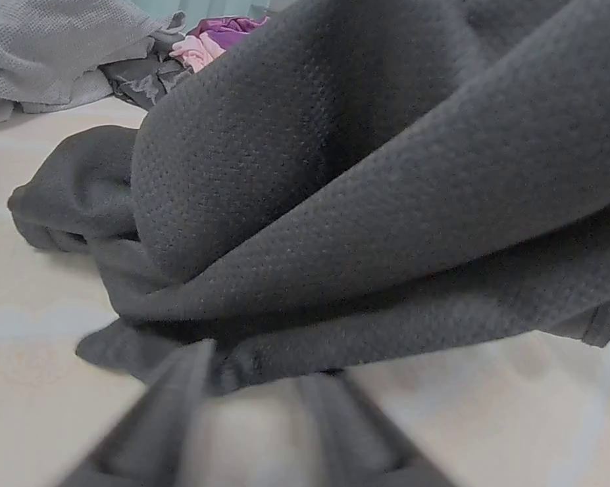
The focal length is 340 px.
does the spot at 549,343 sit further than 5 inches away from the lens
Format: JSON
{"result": true}
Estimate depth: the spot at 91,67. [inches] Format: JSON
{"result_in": 10.4}
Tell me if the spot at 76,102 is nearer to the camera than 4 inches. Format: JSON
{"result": false}
